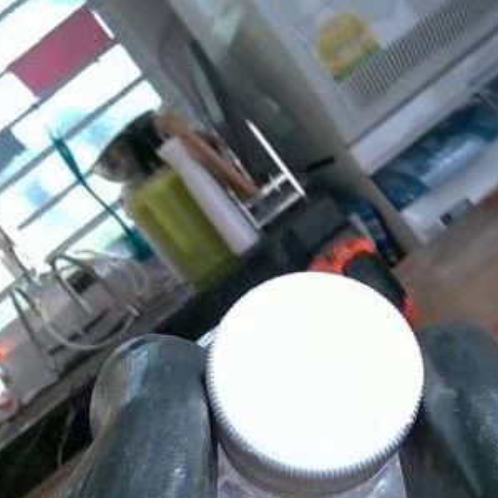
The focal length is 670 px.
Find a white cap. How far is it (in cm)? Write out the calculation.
Pixel: (314, 380)
Edge pixels: (290, 276), (343, 489)
Size in pixels = sqrt((343 - 290)**2 + (489 - 276)**2) = 219 px
Physical size ~ 3.0 cm
Depth = focal length * physical size / size in pixels = 670 * 3.0 / 219 = 9.2 cm
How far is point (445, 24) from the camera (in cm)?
102.5
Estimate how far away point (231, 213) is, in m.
1.164
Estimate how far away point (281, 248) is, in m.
1.147
